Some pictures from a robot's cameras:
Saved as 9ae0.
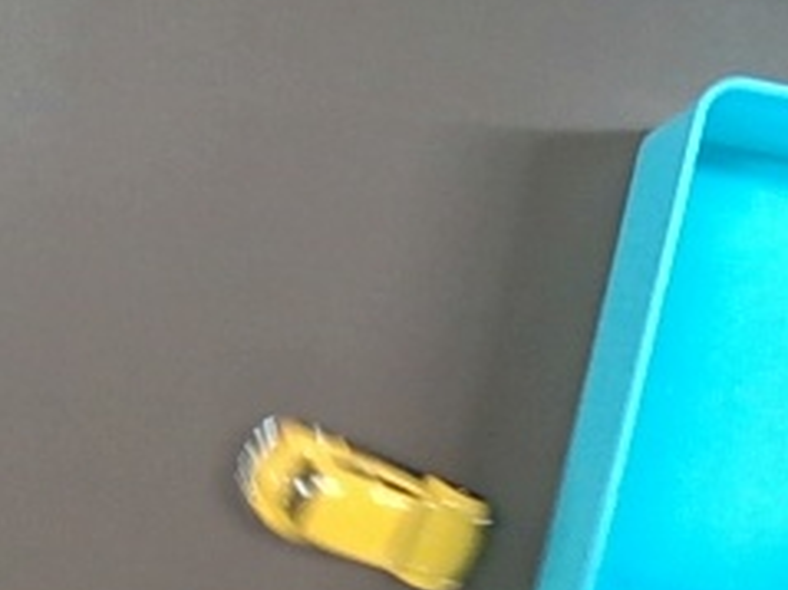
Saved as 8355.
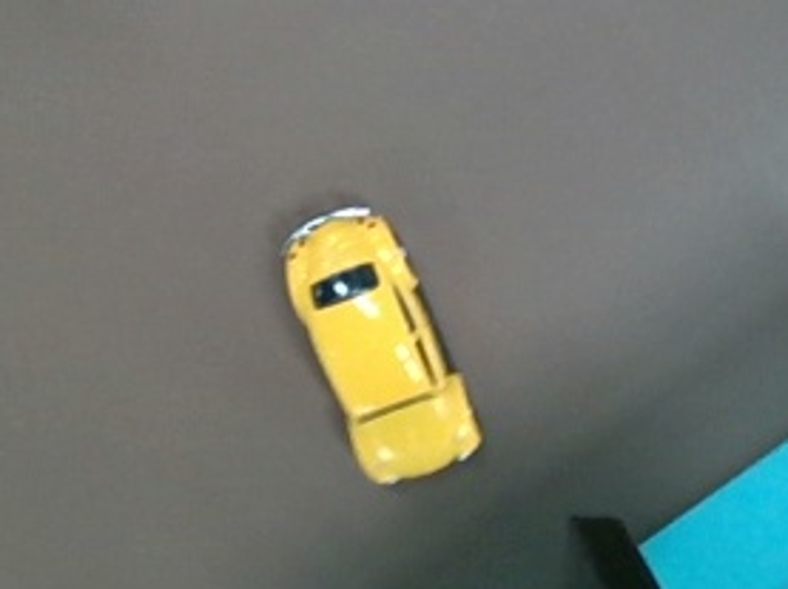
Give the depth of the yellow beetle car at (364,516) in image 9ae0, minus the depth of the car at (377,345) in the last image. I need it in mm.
157
